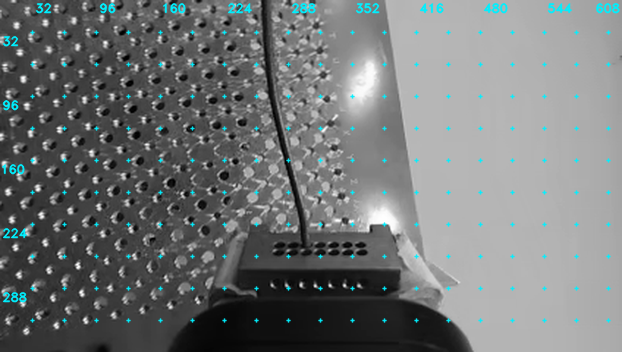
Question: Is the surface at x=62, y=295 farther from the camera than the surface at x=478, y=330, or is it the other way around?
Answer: The surface at x=478, y=330

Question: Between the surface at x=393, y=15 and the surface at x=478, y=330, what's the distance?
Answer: Around 11.1 inches

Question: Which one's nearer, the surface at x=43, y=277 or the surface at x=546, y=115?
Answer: The surface at x=43, y=277

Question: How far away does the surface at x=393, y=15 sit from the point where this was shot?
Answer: Around 14.9 inches

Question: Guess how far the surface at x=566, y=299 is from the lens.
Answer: Around 15.7 inches

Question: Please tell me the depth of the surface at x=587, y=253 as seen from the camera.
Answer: Around 15.9 inches

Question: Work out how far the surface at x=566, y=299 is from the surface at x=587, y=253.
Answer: Around 1.8 inches

